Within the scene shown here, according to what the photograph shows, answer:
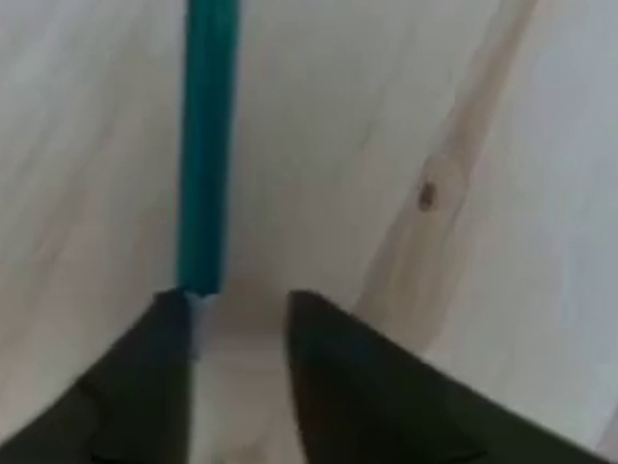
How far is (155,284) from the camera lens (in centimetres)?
12.1

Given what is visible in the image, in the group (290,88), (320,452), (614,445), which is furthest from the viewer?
(614,445)

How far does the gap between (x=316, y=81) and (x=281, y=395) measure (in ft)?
0.18

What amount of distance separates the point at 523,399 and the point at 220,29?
8.6cm

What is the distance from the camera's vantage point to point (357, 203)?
0.412 feet

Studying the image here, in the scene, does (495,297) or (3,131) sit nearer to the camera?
(3,131)

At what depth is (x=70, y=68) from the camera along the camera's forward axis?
111mm

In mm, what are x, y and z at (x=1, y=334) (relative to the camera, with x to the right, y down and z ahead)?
(-54, 18, 116)

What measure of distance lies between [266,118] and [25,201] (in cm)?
4.3

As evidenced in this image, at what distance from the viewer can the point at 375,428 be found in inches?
2.90

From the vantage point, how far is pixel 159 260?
12.0cm

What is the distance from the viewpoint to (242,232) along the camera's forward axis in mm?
122

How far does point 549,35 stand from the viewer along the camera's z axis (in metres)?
0.13

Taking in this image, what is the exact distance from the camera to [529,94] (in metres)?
0.13

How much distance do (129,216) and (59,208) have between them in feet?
0.04

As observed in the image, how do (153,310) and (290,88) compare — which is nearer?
(153,310)

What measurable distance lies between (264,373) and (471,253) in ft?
0.14

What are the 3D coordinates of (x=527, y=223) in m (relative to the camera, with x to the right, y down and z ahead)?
(0.038, -0.002, 0.133)

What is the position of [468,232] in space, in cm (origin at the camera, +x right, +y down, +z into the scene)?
(2.7, 0.0, 13.1)

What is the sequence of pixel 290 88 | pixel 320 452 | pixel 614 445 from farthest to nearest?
1. pixel 614 445
2. pixel 290 88
3. pixel 320 452

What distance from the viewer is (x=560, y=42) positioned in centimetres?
12.8

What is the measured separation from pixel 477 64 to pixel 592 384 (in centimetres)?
6.3

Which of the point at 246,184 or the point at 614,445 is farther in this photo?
the point at 614,445
